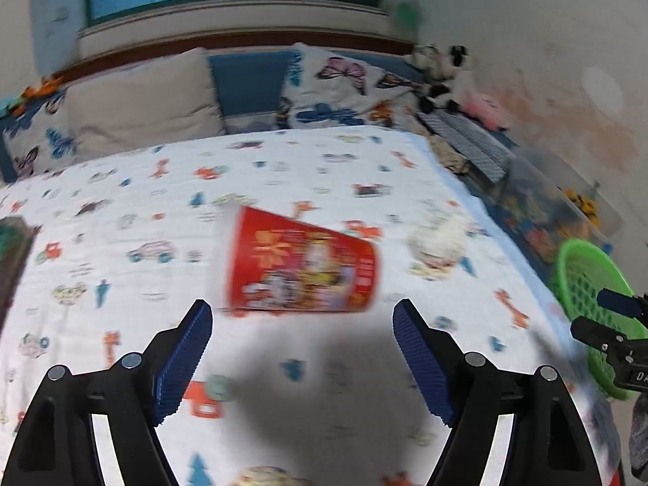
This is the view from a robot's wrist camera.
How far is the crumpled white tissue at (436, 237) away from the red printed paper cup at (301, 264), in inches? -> About 5.3 in
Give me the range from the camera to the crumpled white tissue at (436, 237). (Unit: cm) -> About 24.0 cm
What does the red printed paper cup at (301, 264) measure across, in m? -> About 0.064 m
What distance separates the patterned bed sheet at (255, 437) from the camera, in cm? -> About 15.0 cm
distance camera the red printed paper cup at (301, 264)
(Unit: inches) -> About 7.2 in
